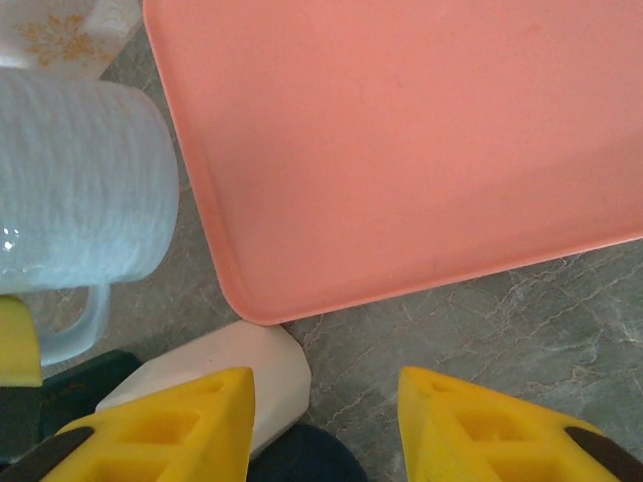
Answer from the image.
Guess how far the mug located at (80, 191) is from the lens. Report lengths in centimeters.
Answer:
15.3
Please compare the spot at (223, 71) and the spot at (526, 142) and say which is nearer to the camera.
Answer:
spot at (526, 142)
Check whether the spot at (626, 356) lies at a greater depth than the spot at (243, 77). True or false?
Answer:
false
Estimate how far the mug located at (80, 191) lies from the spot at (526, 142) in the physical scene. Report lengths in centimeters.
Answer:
19.9
